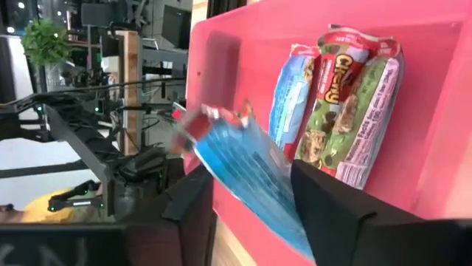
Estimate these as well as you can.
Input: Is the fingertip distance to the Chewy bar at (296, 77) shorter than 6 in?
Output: Yes
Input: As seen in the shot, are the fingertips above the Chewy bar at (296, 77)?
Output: No
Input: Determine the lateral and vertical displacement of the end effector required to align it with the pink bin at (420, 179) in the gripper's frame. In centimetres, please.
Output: right 10.1, down 2.2
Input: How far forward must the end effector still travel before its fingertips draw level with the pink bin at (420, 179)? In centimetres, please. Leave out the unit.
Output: 2.8
